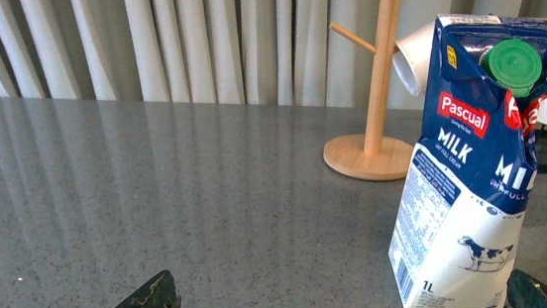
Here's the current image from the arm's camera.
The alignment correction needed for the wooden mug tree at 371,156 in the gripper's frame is 8.5 cm to the right and 14.7 cm down.
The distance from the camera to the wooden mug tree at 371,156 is 51.3 cm.
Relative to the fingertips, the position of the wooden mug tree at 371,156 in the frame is higher.
